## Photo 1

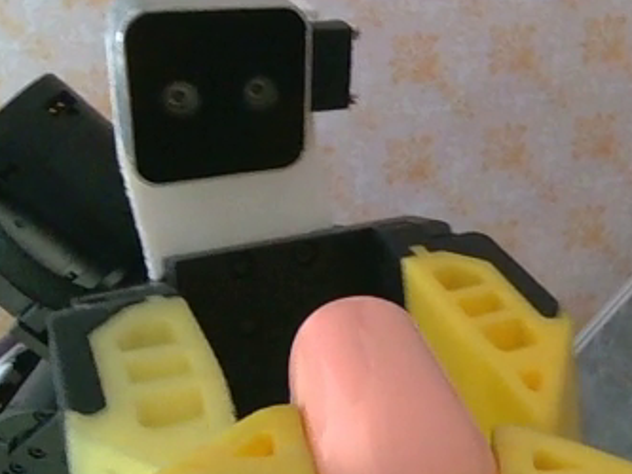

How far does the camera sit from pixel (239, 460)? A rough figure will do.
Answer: 81 mm
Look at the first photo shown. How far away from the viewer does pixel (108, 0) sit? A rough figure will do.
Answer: 642 mm
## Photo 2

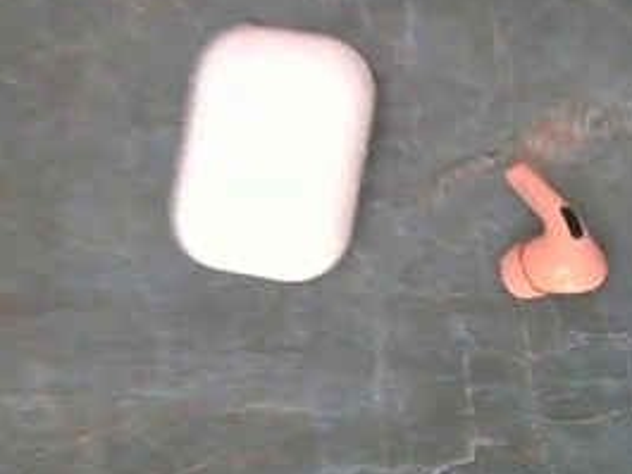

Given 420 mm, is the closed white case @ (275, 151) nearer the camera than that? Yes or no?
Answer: Yes
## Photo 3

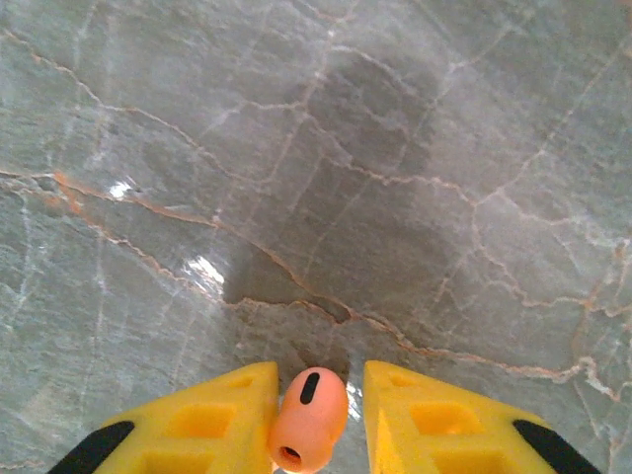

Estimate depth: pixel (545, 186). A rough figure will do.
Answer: 77 mm
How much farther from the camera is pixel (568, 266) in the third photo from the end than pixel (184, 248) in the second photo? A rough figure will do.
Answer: 498 mm
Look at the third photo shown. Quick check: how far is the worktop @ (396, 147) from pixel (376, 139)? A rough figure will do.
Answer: 4 mm
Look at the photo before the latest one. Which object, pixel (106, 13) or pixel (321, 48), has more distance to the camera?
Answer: Pixel (106, 13)
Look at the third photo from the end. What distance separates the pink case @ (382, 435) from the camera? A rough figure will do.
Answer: 76 mm
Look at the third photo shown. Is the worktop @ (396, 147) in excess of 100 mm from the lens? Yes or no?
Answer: No
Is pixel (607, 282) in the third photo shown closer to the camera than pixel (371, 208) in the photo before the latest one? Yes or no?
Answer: Yes
